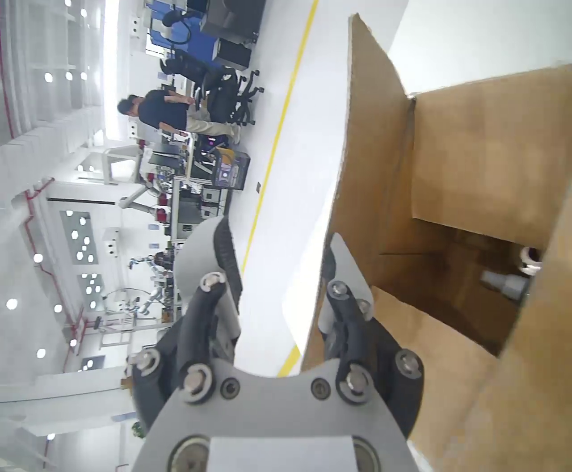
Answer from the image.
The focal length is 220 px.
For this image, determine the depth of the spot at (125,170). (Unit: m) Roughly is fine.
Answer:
The range from the camera to the spot at (125,170) is 6.55 metres.
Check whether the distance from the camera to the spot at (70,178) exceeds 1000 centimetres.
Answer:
no
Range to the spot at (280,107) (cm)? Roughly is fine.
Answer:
Along the camera's viewing axis, the spot at (280,107) is 205 centimetres out.
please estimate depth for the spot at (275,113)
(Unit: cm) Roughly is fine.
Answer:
Seen from the camera, the spot at (275,113) lies at a depth of 215 centimetres.
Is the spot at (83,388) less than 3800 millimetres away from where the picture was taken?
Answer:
no
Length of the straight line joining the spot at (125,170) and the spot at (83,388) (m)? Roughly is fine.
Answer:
The distance separating the spot at (125,170) and the spot at (83,388) is roughly 6.14 metres.
